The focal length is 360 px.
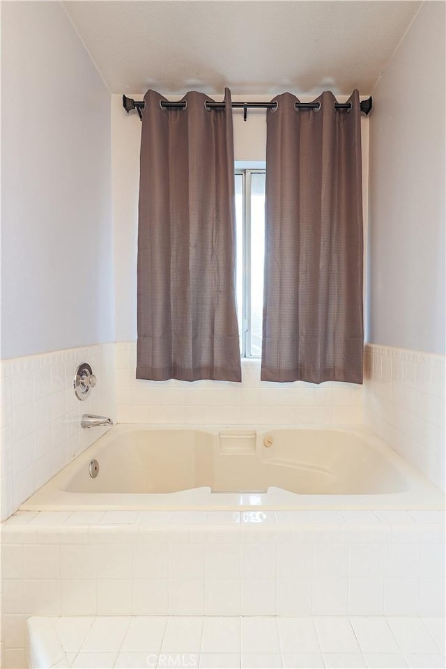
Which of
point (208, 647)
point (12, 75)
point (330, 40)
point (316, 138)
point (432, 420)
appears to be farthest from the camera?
point (316, 138)

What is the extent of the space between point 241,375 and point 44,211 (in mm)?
1239

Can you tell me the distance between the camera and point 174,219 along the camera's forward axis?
200 cm

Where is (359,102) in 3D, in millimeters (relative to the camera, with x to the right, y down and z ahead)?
(725, -1237, 1914)

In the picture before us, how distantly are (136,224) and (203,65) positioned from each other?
2.90 feet

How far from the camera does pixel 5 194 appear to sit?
114 centimetres

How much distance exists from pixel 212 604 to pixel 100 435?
1.07 metres

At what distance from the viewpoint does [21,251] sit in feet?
4.03

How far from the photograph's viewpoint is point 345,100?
209 centimetres

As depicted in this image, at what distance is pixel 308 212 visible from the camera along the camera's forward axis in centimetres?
196

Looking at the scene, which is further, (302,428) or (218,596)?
(302,428)

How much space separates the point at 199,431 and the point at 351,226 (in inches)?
55.3

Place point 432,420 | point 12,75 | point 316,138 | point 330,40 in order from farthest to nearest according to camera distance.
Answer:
point 316,138
point 330,40
point 432,420
point 12,75

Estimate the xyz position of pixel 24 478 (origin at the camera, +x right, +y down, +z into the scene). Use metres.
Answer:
(-0.68, 0.49, 1.22)

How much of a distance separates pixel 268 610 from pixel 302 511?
286 millimetres

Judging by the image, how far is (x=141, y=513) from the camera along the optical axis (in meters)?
1.14

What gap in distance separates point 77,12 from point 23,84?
1.94 ft

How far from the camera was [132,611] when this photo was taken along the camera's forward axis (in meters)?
1.06

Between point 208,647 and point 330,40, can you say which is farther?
point 330,40

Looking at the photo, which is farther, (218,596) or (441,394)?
(441,394)

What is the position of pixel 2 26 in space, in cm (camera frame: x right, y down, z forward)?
(-69, -97, 113)

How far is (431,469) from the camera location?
1.37 meters

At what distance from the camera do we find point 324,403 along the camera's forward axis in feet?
6.94
